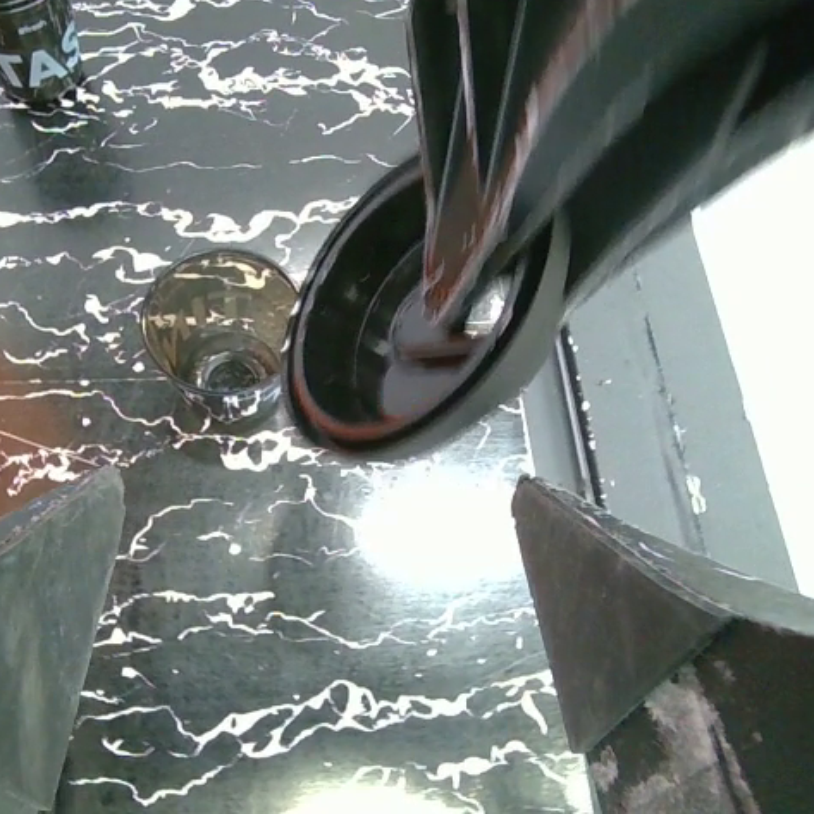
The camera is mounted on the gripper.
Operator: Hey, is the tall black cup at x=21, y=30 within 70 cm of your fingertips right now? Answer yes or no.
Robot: yes
